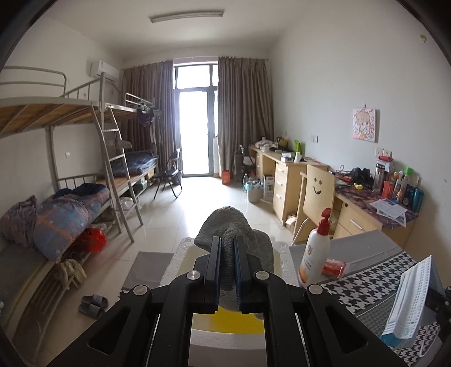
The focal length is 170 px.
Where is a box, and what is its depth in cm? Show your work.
Location: (268, 184)
Opposite edges: (267, 201), (269, 176)
Apparent size = sqrt((269 - 267)**2 + (201 - 176)**2) = 25 px
Physical size ~ 38.4 cm
Distance = focal length * physical size / apparent size = 170 * 38.4 / 25 = 261.1 cm
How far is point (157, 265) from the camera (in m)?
0.43
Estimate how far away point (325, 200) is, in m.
1.07
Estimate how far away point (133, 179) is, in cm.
233.9
